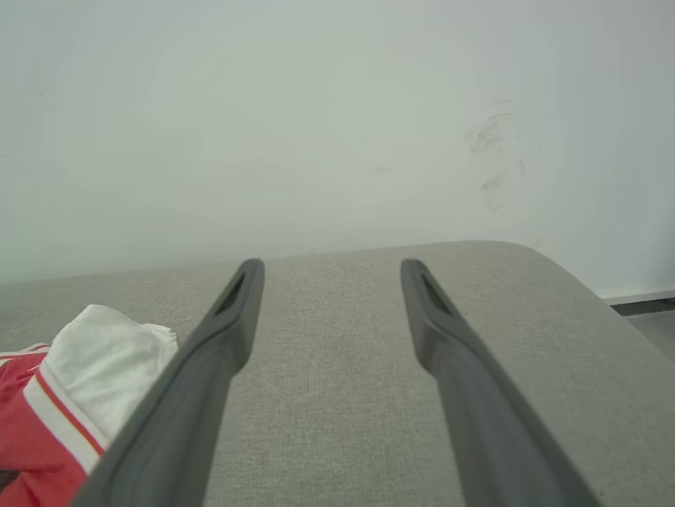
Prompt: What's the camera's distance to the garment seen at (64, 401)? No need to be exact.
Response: Maybe 197 mm.

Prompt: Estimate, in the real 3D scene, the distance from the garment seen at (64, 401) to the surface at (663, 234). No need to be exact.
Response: About 1035 mm.

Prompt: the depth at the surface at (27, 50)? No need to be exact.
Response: Its depth is about 485 mm.

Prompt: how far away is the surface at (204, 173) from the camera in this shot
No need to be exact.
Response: Approximately 595 mm.

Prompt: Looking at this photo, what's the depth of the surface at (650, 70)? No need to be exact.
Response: About 565 mm.

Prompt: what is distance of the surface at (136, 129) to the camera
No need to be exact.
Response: About 552 mm.

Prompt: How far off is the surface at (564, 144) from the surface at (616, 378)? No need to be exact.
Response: It's about 484 mm.

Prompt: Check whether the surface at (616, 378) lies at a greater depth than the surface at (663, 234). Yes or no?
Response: No.

